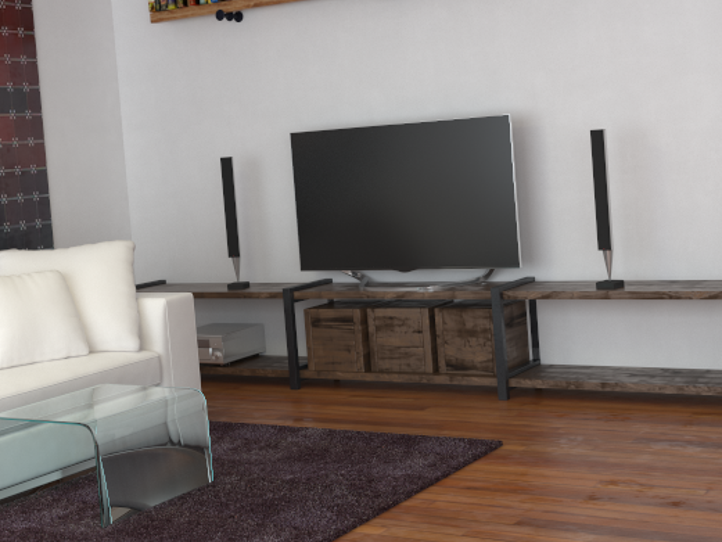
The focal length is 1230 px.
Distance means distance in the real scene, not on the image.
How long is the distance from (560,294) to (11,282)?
2296 mm

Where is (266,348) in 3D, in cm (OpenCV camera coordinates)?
(-51, 42, 668)

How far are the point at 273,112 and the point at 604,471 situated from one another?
9.79 ft

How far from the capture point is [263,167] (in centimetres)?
654

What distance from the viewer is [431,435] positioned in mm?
4879

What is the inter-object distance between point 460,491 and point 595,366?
167cm

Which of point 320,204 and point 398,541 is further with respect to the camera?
point 320,204

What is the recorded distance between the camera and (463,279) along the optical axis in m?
5.97

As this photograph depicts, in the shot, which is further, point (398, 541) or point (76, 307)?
point (76, 307)

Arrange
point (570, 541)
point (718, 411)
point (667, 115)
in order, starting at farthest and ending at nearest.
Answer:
point (667, 115) → point (718, 411) → point (570, 541)

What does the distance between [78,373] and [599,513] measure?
2124mm

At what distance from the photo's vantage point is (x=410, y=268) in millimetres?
5893

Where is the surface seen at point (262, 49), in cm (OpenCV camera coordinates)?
(-52, -117, 644)

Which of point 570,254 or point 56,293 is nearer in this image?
point 56,293

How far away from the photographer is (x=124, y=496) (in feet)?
13.4

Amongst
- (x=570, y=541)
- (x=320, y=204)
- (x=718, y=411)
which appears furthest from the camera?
(x=320, y=204)

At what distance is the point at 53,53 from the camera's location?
6610 mm

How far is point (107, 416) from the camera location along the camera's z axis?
13.4 ft

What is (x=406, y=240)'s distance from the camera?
589 centimetres

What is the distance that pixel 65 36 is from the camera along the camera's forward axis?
21.9ft

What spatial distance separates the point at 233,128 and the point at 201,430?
2.57 m

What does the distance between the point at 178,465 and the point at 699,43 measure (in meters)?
2.80

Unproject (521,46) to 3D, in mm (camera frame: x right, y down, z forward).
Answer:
(747, -1043, 5645)
